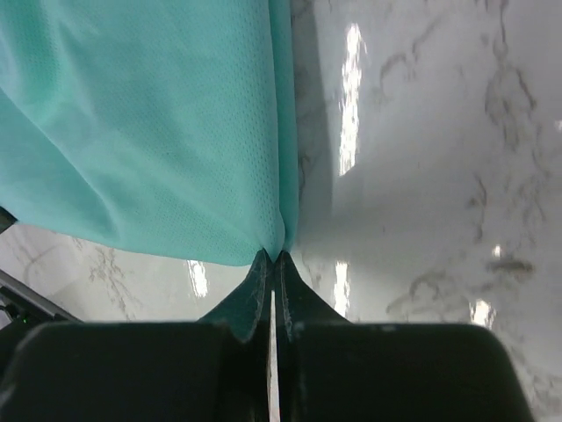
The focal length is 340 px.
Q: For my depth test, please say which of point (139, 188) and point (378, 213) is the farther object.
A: Point (139, 188).
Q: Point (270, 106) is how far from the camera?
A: 11.5 cm.
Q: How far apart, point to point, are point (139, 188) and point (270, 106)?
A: 8.3 cm.
